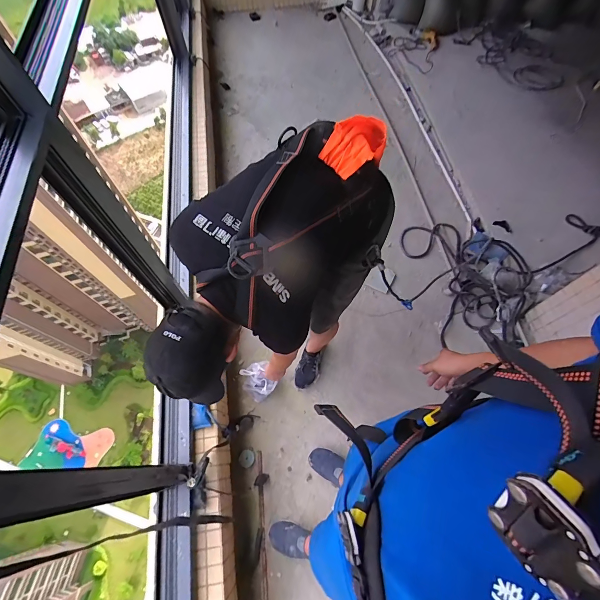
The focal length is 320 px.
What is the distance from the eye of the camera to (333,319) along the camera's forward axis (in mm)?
1098

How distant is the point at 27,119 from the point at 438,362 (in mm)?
984

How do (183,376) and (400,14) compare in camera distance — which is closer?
(183,376)

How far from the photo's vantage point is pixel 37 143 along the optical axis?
61.8cm

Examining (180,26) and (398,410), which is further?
(180,26)

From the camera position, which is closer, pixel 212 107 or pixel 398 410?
pixel 398 410

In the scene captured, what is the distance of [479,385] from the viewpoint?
0.286 metres

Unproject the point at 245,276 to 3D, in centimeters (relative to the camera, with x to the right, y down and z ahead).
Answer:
(-11.6, -5.1, 69.7)

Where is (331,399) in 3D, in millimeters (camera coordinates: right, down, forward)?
(141, 442, 1444)

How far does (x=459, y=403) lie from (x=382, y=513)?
0.143 m

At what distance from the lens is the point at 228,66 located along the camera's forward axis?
2.338 meters

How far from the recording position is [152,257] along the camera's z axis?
109.2 centimetres

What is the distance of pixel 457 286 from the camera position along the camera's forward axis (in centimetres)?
157.3

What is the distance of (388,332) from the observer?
1565mm

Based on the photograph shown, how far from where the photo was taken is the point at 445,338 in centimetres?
150.9

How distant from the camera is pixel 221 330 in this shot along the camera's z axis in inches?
28.46

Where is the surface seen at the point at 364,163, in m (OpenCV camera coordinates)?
(0.139, -0.296, 0.705)

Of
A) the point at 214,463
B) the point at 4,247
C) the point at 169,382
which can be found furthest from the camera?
the point at 214,463

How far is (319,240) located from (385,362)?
79.5cm

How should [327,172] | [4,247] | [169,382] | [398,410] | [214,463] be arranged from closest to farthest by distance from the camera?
1. [4,247]
2. [169,382]
3. [327,172]
4. [214,463]
5. [398,410]

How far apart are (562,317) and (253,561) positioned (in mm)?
1502

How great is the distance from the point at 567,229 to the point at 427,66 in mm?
1117

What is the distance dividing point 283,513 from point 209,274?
1053 millimetres
